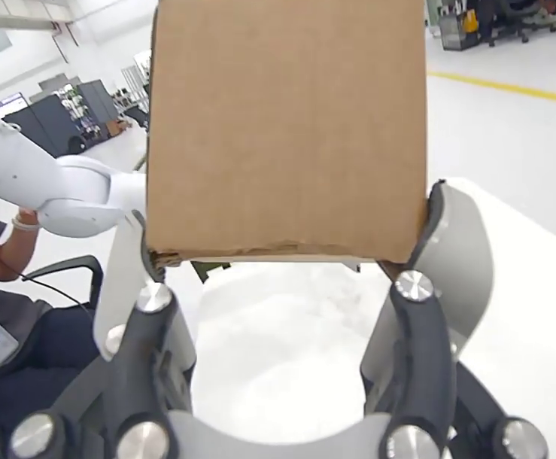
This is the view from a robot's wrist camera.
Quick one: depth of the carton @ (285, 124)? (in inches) 4 inches
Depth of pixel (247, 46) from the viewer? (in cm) 10 centimetres
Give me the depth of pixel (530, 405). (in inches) 14 inches
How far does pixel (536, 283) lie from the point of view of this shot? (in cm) 46 centimetres
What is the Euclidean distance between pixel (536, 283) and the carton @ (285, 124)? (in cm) 51 centimetres
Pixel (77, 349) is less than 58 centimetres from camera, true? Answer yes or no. No
